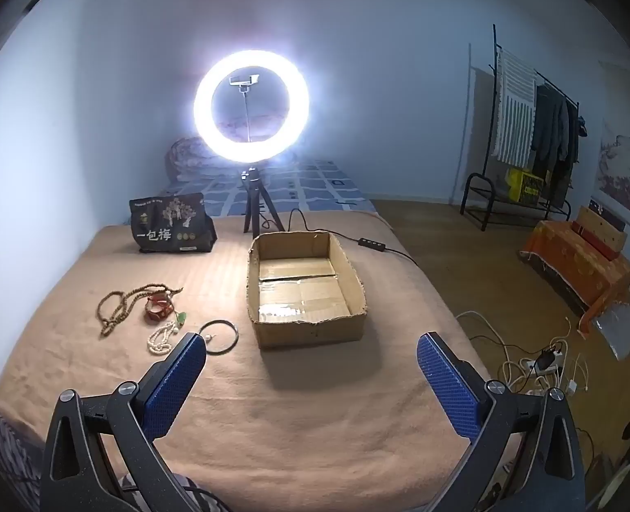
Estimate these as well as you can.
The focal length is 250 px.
**Question:** Which of the spot at x=492, y=281 and the spot at x=287, y=426 is at the front, depth-wise?
**Answer:** spot at x=287, y=426

**Question:** Say the depth of the spot at x=192, y=144. Measure in cm.
**Answer:** 111.7

**Question:** Of the spot at x=492, y=296 and the spot at x=352, y=289, is the latter farther from the camera?
**Answer:** no

